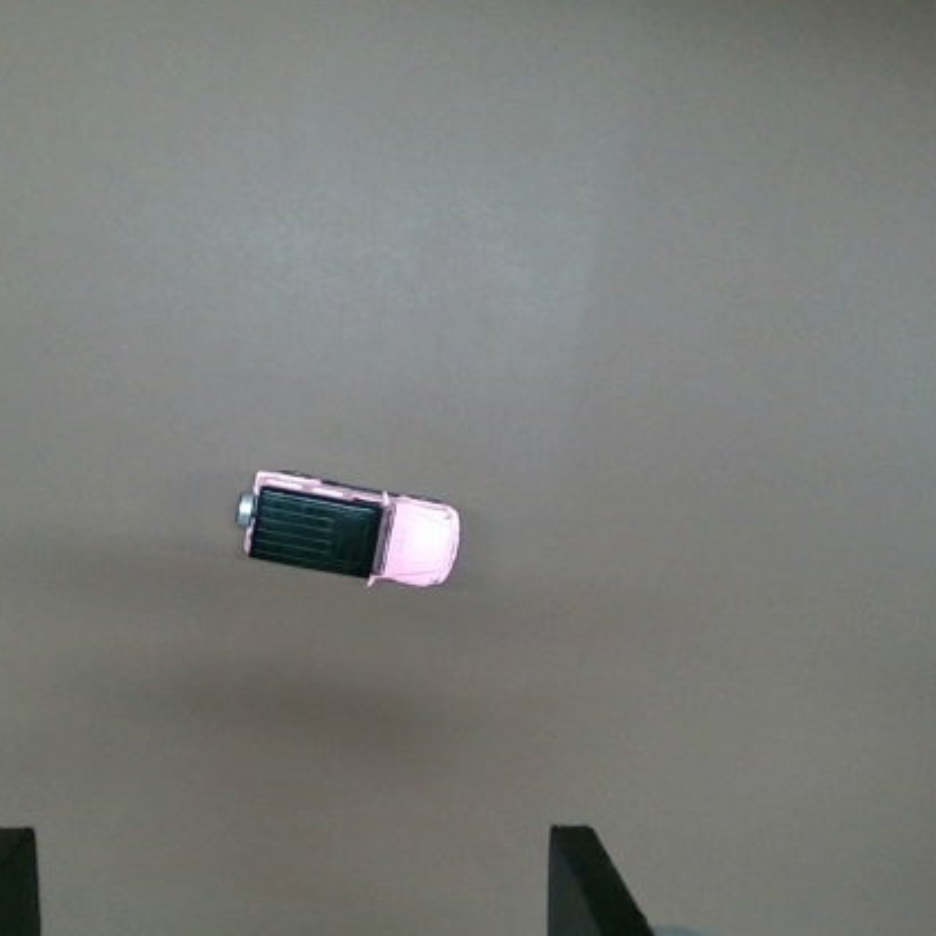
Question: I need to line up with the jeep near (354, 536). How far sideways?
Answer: About 0.013 m right.

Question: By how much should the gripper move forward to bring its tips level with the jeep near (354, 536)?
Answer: 0.334 m forward.

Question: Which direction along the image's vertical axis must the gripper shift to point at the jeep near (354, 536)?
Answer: Head up to aim at the jeep near (354, 536).

